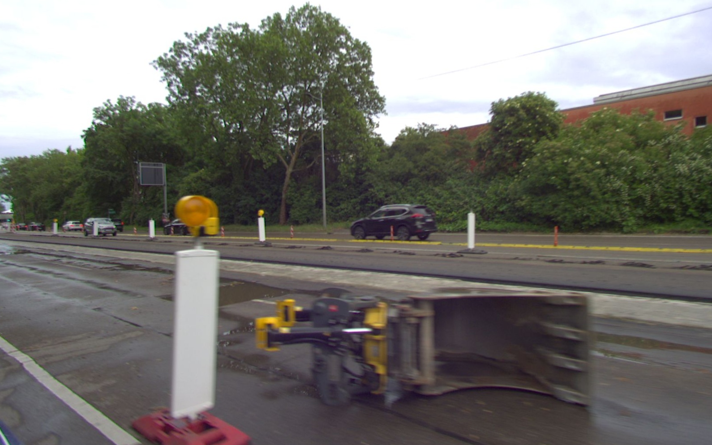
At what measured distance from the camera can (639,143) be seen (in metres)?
23.7

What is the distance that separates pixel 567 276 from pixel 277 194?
34.1 m

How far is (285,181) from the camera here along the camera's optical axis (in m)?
45.8

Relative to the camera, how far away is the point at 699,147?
20271mm

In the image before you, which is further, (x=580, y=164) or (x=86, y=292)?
(x=580, y=164)

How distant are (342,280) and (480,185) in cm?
2219

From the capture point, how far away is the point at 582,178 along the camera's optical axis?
68.5 feet

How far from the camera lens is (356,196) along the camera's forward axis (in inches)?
1349

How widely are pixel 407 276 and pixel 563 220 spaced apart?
1466 cm

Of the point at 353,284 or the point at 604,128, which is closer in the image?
the point at 353,284

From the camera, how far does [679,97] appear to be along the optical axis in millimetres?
25933

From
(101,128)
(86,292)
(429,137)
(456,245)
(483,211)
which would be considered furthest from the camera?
(101,128)

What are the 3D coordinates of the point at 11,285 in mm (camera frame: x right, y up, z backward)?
(-8593, -1540, -11160)

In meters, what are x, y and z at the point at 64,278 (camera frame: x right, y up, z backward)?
(-8.12, -1.51, -12.47)

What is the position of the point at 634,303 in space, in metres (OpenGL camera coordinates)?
(4.32, -1.22, -6.97)

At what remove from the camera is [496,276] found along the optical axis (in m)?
9.50

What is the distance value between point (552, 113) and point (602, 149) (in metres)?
6.74

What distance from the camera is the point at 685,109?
2577cm

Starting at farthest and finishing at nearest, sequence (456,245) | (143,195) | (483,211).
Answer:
(143,195) > (483,211) > (456,245)

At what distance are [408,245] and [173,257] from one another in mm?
9759

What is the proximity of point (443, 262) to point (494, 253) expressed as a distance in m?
3.10

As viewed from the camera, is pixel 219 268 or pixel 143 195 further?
pixel 143 195

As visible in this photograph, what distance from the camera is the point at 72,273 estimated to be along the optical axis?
13405 millimetres
